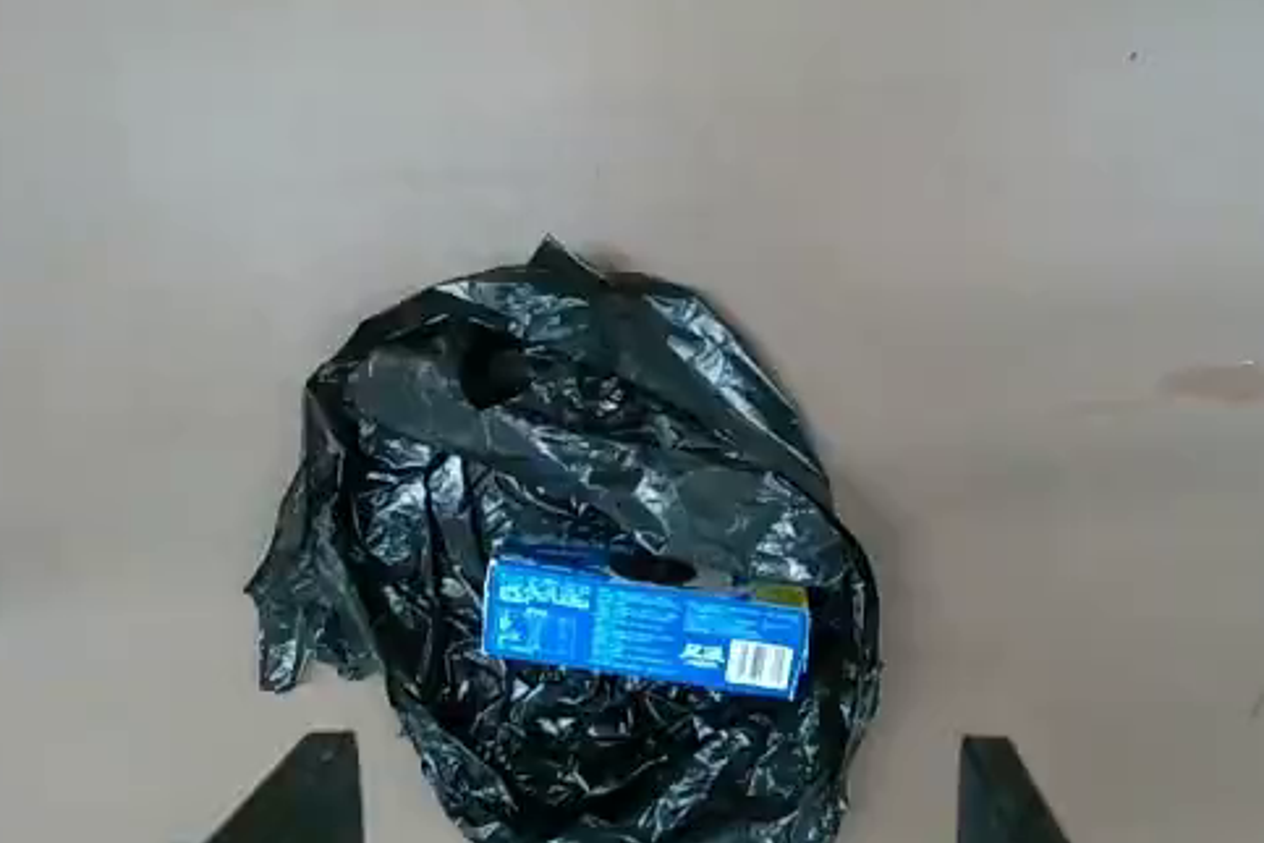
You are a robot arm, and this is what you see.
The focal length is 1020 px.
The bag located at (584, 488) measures 37.2 centimeters across.
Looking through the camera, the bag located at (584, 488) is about 50.9 centimeters away.
